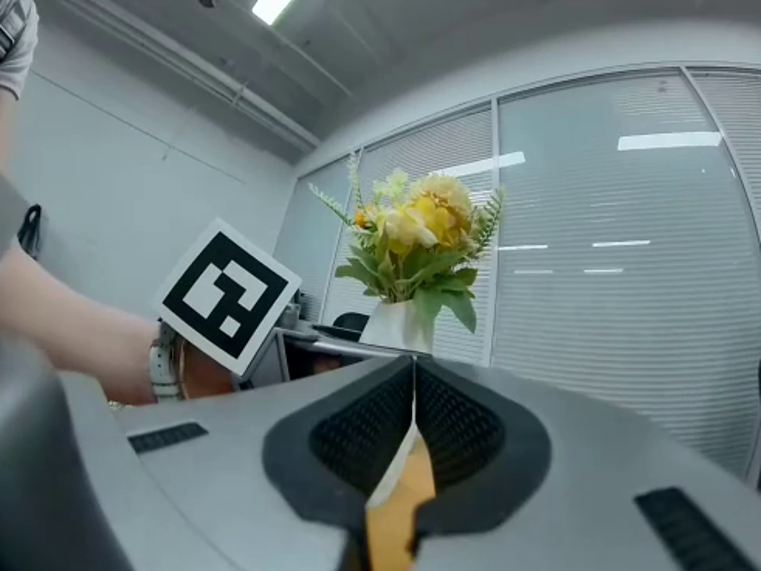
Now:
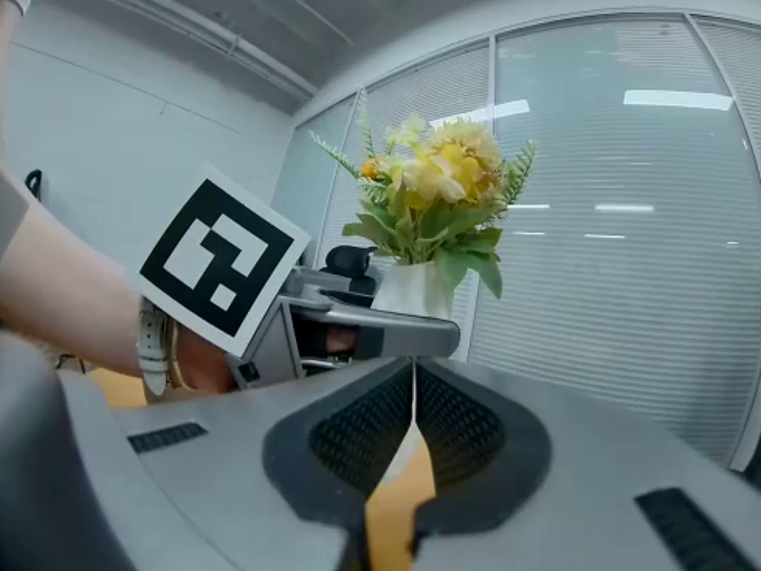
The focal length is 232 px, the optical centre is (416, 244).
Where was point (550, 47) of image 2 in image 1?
[552, 110]
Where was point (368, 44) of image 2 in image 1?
[370, 98]
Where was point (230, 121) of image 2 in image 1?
[233, 170]
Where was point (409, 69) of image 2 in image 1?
[412, 129]
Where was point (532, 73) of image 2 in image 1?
[535, 139]
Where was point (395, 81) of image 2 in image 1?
[399, 141]
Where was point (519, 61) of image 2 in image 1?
[520, 123]
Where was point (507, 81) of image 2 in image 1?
[509, 144]
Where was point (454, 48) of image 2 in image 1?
[457, 110]
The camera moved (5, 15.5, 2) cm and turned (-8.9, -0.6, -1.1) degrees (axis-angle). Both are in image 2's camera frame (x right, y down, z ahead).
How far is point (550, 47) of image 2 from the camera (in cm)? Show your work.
In image 1: (552, 110)
Lens distortion: too large to triangulate
Depth: about 82.3 cm
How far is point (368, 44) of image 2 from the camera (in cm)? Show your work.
In image 1: (370, 98)
Lens distortion: too large to triangulate
Depth: about 173.6 cm
